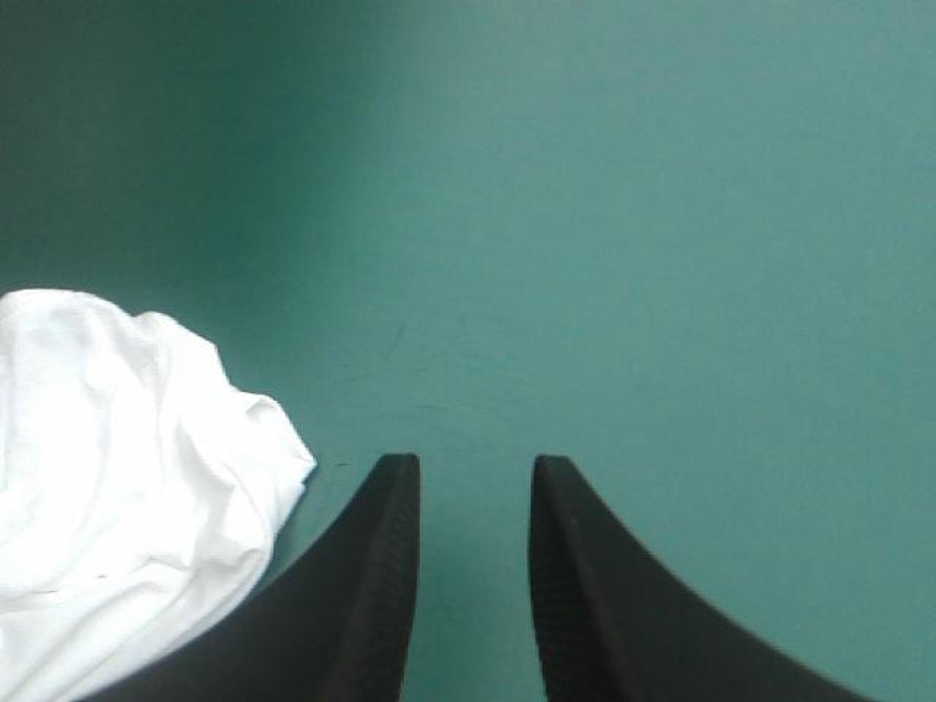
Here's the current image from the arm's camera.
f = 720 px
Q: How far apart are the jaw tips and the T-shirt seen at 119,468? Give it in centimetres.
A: ~32.7 cm
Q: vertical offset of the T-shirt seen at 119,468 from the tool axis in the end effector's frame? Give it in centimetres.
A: down 13.9 cm
